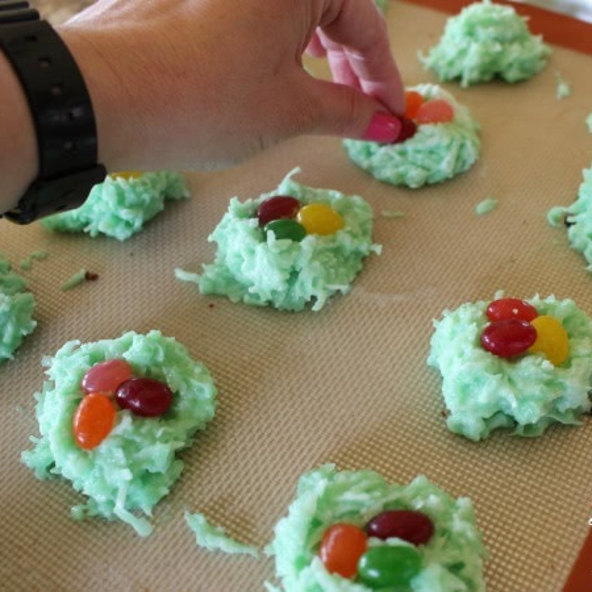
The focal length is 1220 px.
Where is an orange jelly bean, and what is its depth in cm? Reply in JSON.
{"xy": [94, 420], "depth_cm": 35.2}
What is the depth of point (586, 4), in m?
0.517
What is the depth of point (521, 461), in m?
0.363
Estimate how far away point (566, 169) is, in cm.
45.3
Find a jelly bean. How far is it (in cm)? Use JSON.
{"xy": [401, 526], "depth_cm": 32.4}
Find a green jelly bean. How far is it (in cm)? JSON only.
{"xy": [388, 566], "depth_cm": 31.5}
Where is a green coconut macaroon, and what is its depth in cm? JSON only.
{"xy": [132, 425], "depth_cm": 35.5}
